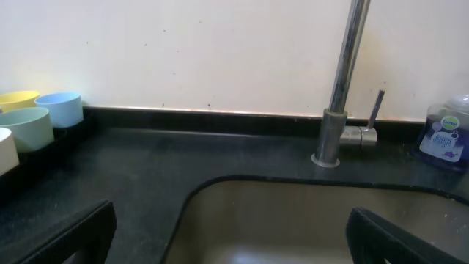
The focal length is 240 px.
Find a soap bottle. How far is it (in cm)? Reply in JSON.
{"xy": [442, 147], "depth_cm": 40.9}
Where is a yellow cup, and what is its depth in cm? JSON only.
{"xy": [17, 100], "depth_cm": 47.4}
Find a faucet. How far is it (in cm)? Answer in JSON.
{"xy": [335, 134], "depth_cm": 38.9}
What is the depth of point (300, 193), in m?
0.386
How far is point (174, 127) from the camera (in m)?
0.518
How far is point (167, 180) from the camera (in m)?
0.380
